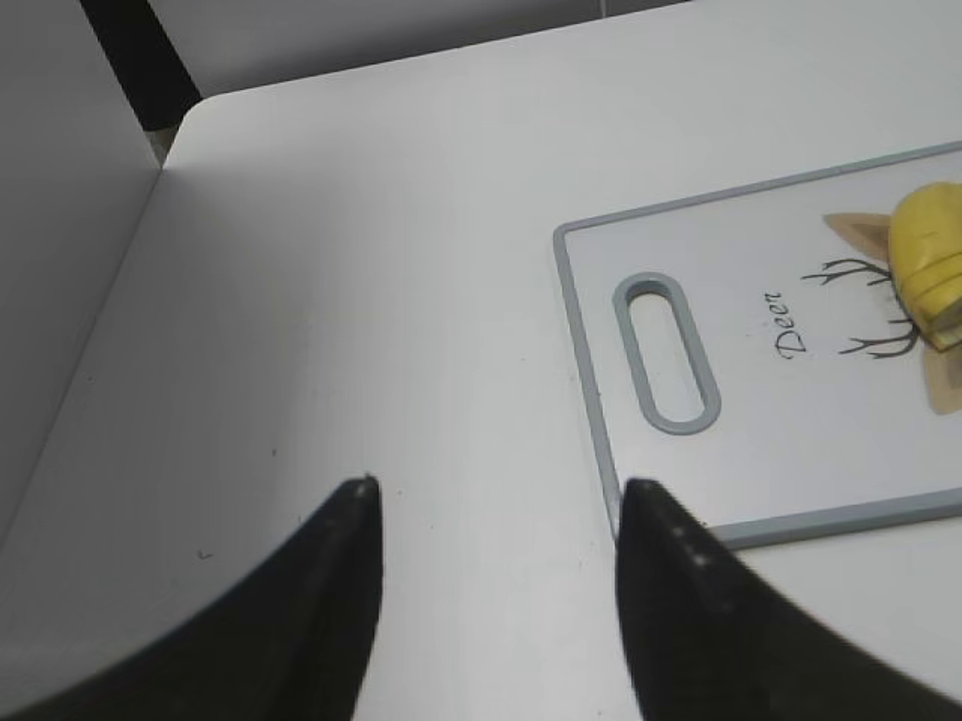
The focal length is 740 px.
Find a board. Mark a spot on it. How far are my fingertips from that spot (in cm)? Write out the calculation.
Where the fingertips would meet: at (498, 537), depth: about 12.0 cm
Board: at (819, 428), depth: about 35.0 cm
Ahead = object depth - fingertip depth = 35.0 - 12.0 = 23.0 cm
Right of the fingertips: about 15.6 cm
Down from the fingertips: about 1.1 cm
Total distance = sqrt(ahead^2 + right^2 + down^2) = sqrt(23.0^2 + 15.6^2 + 1.1^2) = 27.8 cm
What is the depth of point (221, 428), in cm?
42.4
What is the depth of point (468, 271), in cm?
46.9
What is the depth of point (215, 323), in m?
0.480
